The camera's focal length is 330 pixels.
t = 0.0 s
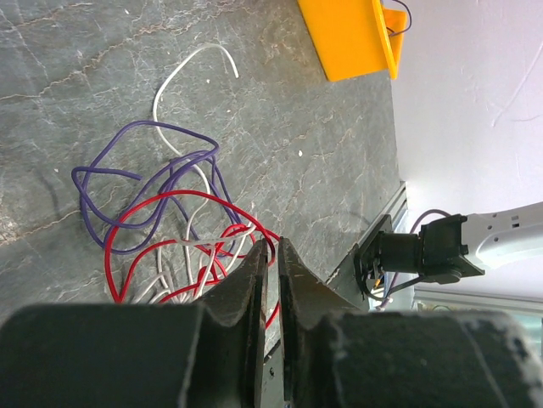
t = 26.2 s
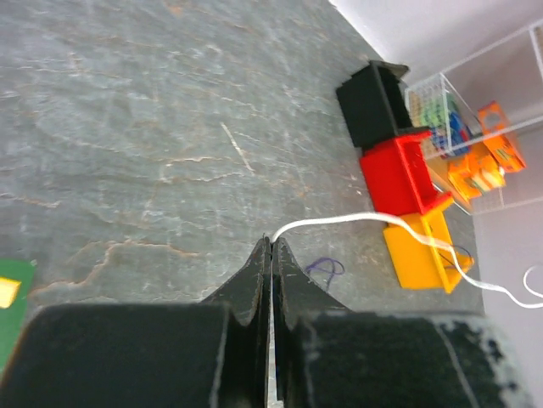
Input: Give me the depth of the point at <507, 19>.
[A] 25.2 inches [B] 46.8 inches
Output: A
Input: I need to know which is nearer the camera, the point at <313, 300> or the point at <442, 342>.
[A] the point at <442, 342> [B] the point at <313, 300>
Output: A
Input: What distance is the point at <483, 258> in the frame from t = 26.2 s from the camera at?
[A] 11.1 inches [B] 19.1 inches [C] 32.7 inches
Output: C
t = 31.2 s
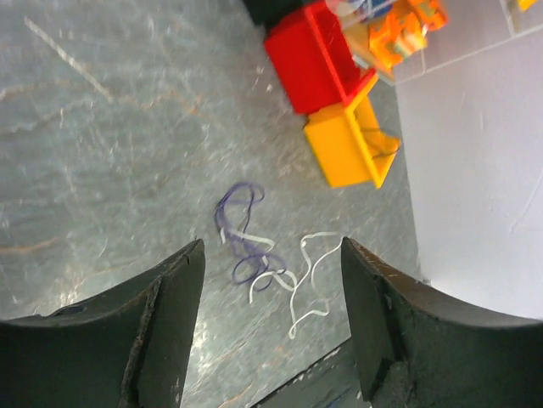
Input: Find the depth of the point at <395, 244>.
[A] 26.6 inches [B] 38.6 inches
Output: A
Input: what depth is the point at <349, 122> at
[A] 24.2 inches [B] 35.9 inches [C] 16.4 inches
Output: C
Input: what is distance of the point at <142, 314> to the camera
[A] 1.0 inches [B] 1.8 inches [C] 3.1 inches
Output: C
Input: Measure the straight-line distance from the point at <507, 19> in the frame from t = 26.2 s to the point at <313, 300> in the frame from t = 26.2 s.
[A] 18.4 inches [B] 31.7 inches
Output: B
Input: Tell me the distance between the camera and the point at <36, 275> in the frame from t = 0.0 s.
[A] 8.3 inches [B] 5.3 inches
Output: B
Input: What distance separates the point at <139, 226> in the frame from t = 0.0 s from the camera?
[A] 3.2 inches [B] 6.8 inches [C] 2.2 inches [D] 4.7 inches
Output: B
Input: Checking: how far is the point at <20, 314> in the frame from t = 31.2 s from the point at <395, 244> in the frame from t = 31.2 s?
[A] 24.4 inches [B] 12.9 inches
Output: A
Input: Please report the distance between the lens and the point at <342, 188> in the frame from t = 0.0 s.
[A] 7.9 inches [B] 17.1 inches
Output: B
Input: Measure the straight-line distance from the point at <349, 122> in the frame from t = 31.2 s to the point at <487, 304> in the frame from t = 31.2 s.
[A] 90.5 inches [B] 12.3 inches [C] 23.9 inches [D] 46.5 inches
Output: C
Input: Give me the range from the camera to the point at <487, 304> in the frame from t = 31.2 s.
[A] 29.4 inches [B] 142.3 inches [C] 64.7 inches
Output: A
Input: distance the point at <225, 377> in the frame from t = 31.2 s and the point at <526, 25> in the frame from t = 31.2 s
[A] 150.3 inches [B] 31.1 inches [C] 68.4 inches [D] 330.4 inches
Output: B
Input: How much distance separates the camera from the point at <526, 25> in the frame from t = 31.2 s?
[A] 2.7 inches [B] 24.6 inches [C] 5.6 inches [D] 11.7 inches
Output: B
